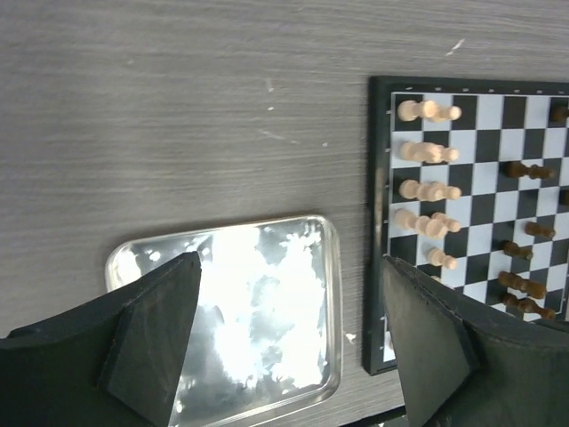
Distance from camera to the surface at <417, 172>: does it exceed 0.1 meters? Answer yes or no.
Yes
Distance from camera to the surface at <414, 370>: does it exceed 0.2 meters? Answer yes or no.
No
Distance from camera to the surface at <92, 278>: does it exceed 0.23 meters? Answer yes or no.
Yes
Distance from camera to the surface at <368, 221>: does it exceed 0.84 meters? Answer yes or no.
No
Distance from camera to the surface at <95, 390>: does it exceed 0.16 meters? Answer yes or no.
No
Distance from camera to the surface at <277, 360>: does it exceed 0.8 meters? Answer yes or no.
No
